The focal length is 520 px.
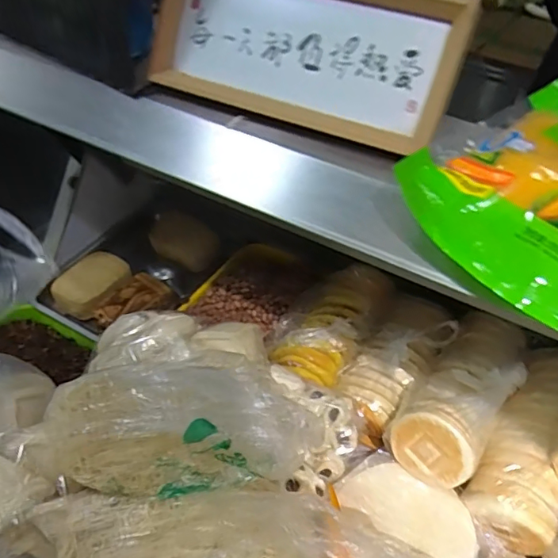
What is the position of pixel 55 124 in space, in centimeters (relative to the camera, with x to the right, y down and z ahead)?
(-25.9, -17.5, 63.9)

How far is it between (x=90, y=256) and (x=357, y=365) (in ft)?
2.67

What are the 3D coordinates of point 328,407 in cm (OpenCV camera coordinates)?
(8.2, 21.1, 82.4)

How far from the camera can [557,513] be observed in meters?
0.71

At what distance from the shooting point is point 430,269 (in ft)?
1.30

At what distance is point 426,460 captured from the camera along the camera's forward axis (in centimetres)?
75.3

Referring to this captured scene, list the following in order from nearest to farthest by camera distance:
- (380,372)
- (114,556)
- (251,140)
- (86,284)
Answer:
(251,140) → (114,556) → (380,372) → (86,284)

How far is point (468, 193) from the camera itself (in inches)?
15.23

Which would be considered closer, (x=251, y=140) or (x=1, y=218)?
(x=251, y=140)

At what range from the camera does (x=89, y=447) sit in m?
0.67

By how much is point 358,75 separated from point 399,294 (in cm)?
66.8

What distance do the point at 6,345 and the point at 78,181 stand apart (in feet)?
1.71

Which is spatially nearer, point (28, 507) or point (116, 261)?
point (28, 507)

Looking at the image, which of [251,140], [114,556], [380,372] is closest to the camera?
[251,140]

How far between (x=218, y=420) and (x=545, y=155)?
1.425 ft

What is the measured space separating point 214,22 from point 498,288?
0.40 meters

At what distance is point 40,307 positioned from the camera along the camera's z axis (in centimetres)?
123.0

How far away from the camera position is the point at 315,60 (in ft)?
1.58

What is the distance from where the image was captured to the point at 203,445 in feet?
2.03

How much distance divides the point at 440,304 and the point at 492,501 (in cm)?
42.3

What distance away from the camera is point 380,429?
834 millimetres

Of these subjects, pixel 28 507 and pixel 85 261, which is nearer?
pixel 28 507

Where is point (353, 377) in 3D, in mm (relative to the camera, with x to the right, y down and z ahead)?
(132, 175, 887)
